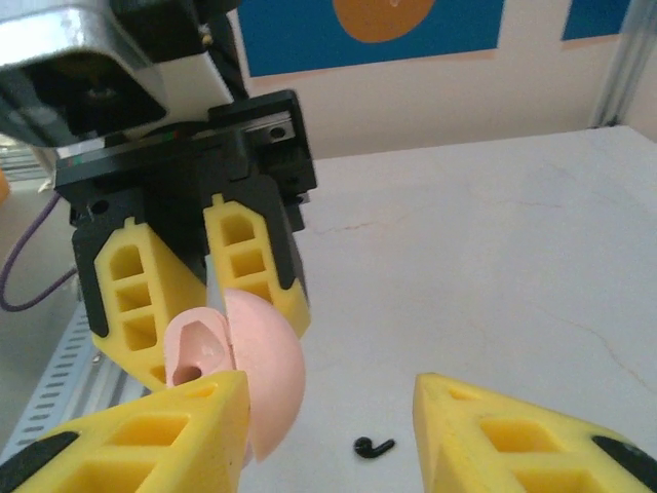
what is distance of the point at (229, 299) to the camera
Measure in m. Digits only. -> 0.111
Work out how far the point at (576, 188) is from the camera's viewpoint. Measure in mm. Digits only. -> 564
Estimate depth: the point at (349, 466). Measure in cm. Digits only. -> 31.1
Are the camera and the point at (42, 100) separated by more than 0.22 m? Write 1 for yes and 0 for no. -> 0
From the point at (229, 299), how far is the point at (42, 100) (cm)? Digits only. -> 6.5
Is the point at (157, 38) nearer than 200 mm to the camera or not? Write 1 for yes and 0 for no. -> 1
